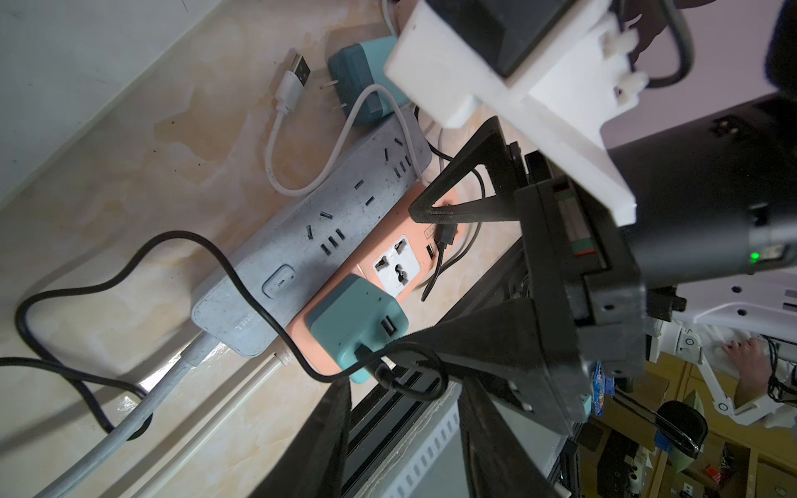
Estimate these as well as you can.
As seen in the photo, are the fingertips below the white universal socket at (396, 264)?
Yes
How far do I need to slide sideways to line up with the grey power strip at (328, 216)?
Left by 42 millimetres
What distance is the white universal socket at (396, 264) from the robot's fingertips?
About 111 millimetres
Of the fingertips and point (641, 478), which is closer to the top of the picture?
The fingertips
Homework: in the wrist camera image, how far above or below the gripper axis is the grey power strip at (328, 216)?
Up by 26 millimetres
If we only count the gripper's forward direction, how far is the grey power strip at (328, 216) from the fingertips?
About 92 millimetres
